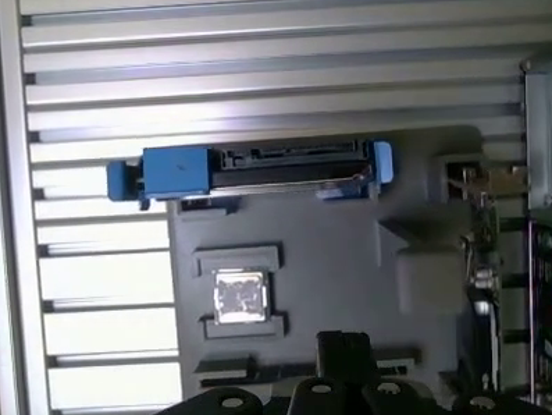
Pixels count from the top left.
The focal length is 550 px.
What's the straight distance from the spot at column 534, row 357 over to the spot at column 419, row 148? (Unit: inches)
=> 6.3 inches.
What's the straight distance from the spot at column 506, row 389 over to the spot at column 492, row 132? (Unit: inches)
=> 7.1 inches.
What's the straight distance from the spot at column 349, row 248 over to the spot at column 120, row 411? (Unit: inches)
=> 7.9 inches.
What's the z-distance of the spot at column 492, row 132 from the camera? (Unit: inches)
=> 14.5 inches.
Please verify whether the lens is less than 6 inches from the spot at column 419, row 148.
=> Nope.
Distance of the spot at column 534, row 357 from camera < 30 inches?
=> Yep.
